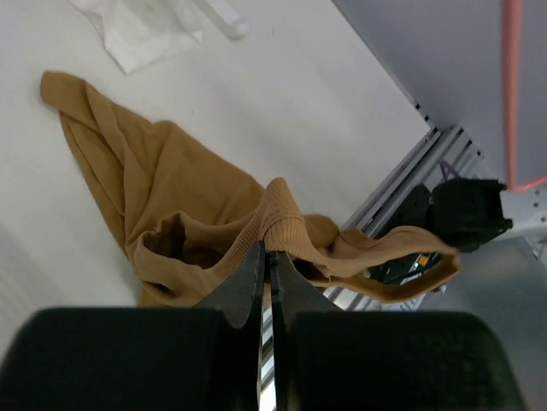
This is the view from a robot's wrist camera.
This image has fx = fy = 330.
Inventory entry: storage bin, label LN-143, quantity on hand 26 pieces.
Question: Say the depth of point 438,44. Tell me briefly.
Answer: Measured from the camera, point 438,44 is 24.2 inches away.

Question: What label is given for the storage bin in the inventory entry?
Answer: LN-143

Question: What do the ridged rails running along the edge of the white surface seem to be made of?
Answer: They look like they are made of metal.

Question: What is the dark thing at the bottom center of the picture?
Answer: A robot gripper

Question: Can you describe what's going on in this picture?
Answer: A dark two-fingered gripper is at a piece of brown fabric that lies partly on a white surface and stretches out past its edge. A crumpled white item sits near the top left. On the right, beyond the edge, there are metal rails, a black object and a pinkish-red strip.

